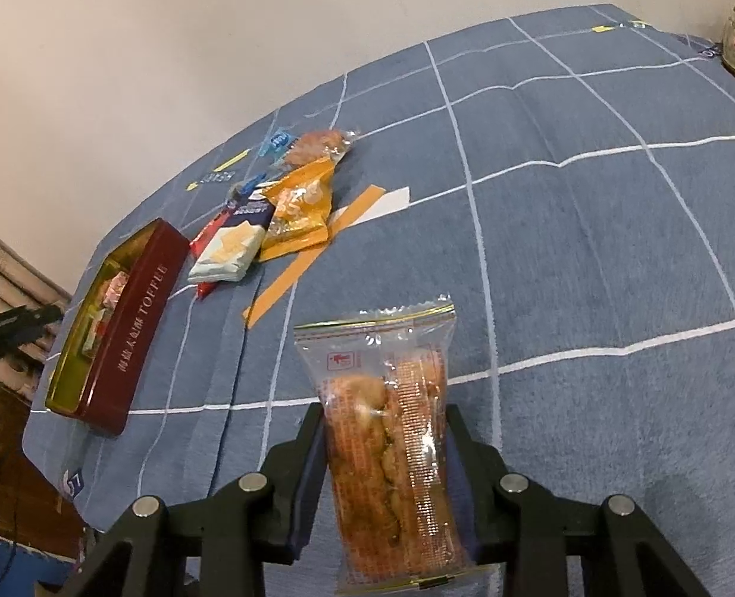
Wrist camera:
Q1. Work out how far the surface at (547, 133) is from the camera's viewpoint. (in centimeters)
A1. Approximately 21.3 cm.

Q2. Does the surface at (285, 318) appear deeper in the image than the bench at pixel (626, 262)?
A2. Yes.

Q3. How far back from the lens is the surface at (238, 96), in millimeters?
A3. Approximately 511 mm.

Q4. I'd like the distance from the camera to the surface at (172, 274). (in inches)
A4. Approximately 14.0 in.

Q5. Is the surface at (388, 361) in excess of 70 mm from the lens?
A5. Yes.

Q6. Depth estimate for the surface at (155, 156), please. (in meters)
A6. Approximately 0.601 m.

